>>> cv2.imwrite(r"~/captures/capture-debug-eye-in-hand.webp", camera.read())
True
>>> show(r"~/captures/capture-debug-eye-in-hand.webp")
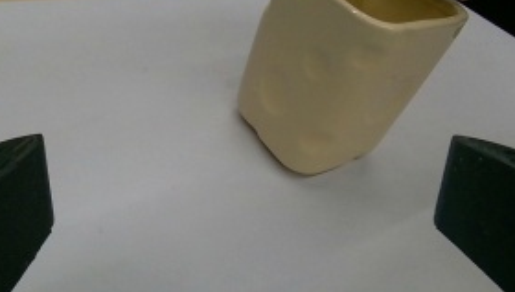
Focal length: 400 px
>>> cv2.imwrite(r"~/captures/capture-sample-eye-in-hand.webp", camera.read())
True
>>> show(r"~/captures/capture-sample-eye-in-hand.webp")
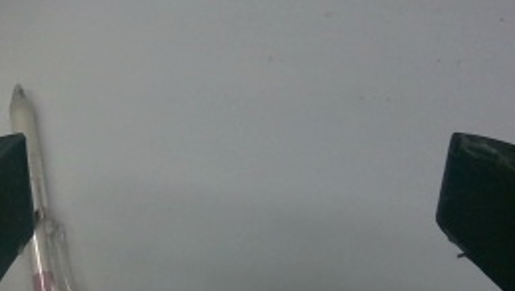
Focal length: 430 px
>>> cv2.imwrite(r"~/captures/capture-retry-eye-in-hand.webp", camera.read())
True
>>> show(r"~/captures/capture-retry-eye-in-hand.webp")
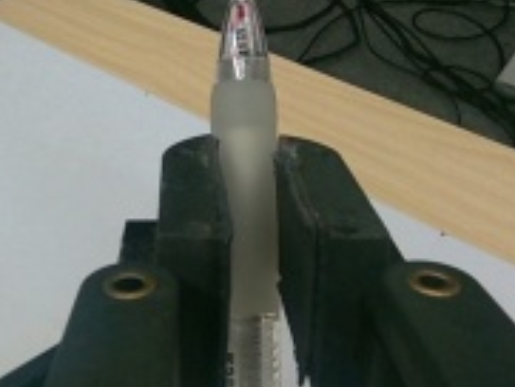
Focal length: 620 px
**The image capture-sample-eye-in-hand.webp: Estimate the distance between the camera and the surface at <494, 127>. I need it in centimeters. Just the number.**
21.8

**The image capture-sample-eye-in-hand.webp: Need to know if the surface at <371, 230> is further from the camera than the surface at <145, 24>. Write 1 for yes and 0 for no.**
0

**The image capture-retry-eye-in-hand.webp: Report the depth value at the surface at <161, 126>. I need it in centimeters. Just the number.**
37.7

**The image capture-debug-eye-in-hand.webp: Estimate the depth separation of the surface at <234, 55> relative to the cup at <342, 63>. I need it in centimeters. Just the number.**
13.4

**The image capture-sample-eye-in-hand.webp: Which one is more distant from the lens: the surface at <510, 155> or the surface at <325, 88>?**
surface at <325, 88>

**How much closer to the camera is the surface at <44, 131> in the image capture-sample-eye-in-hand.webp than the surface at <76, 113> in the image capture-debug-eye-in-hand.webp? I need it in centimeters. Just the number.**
3.4

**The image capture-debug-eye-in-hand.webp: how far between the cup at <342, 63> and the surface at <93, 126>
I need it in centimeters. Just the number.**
15.1

